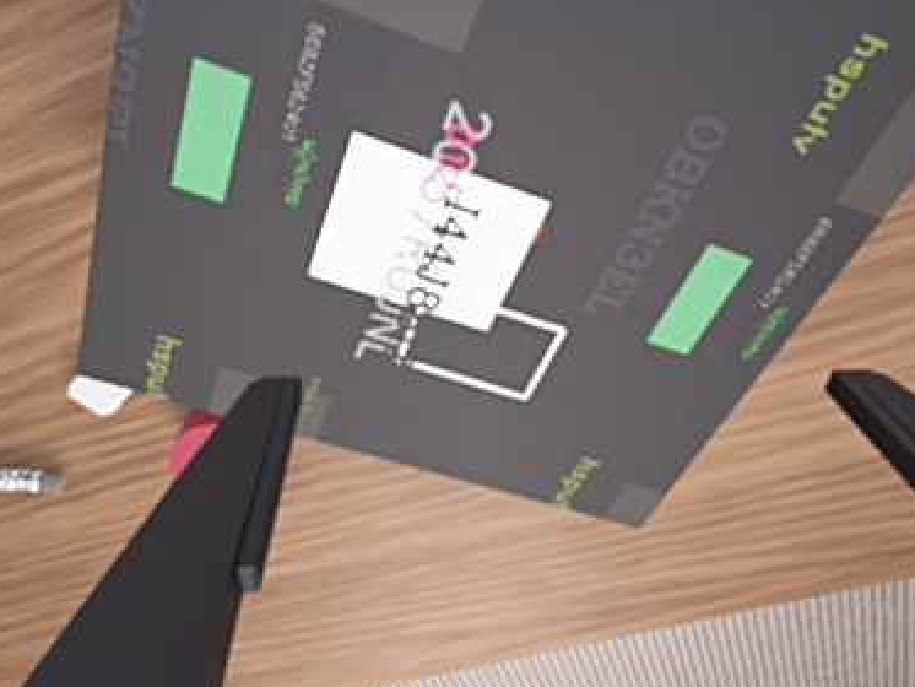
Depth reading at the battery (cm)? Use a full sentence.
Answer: The battery sits 32 cm from the camera.
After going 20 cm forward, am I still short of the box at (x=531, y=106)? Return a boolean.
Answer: False
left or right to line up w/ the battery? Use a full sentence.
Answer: Relative to the end effector, the battery falls on the left.
